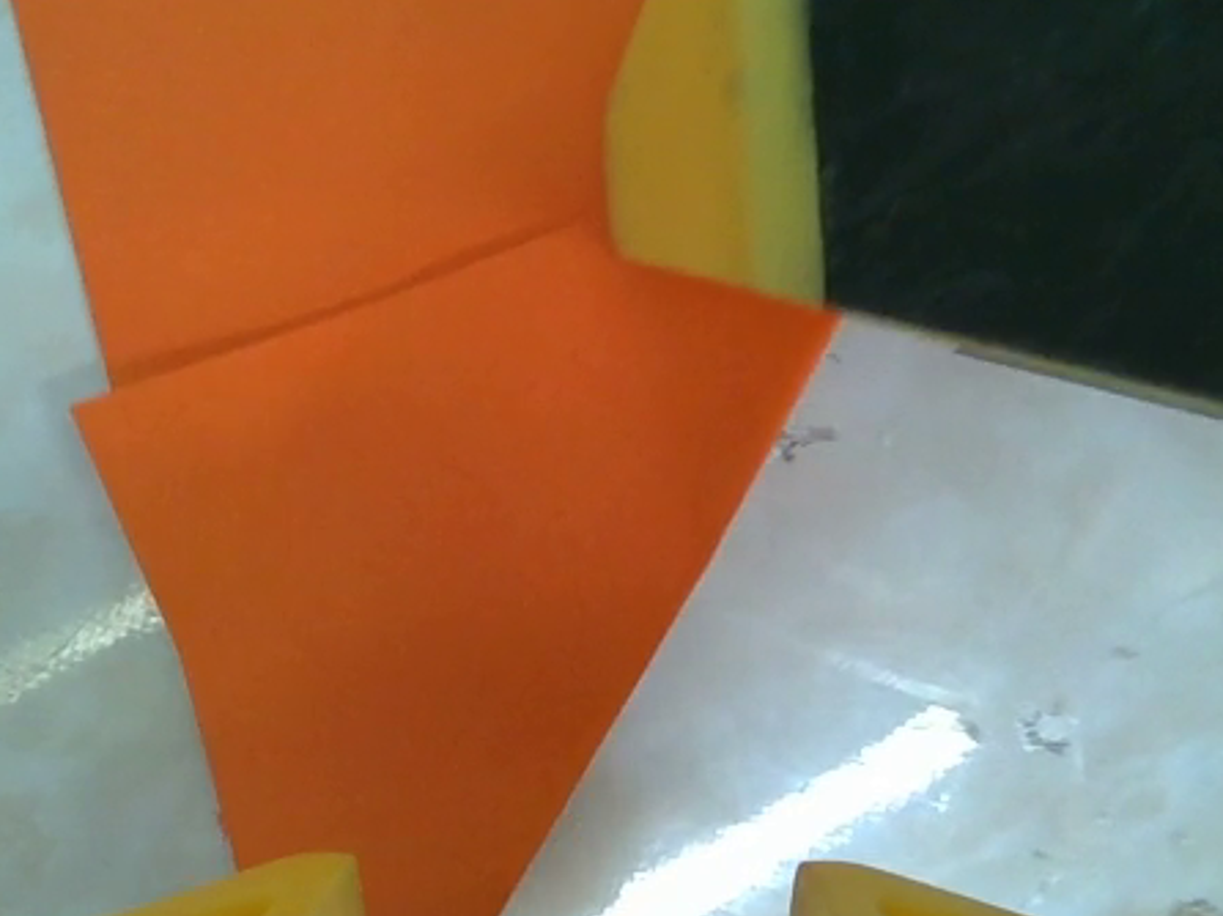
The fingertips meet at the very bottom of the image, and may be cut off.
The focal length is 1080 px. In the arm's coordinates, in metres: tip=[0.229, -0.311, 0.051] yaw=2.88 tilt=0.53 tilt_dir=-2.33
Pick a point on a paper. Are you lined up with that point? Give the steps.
Paper: pixel (423, 484)
Going straight down, the gripper lands at: (495, 800)
Gap right in the image ≈ -0.008 m
Gap up in the image ≈ 0.038 m
Image right, in the arm's axes = (cos(yaw), sin(yaw)) = (cos(2.88), sin(2.88)) = (-0.966, 0.259)
Image up, in the arm's axes = (-sin(yaw), cos(yaw)) = (-0.259, -0.966)
Move = gap right × image right + gap up × image up = -0.008 × (-0.966, 0.259) + 0.038 × (-0.259, -0.966) = (-0.002, -0.039) m
Goal = tip + move = (0.229, -0.311) + (-0.002, -0.039) = (0.227, -0.350) m
Length of the move = √((-0.002)² + (-0.039)²) = 0.039 m
Lined up (within 0.02 m)? 0.039 ≥ 0.02, so no
